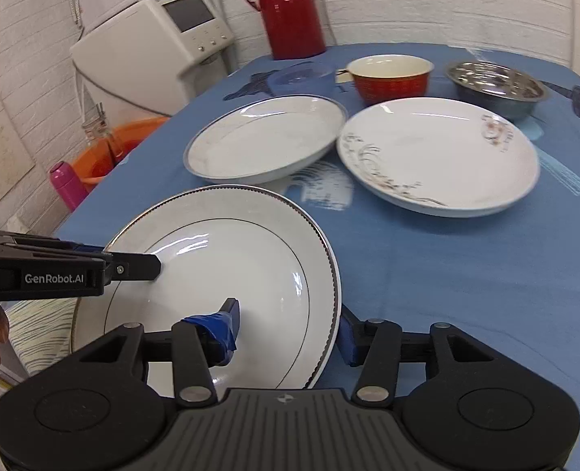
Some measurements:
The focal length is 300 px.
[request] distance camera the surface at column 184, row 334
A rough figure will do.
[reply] 86 mm
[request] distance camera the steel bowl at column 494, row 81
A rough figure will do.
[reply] 302 mm
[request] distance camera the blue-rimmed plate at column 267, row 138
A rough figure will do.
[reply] 334 mm
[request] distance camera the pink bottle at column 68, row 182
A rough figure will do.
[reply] 540 mm
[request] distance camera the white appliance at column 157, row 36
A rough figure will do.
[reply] 556 mm
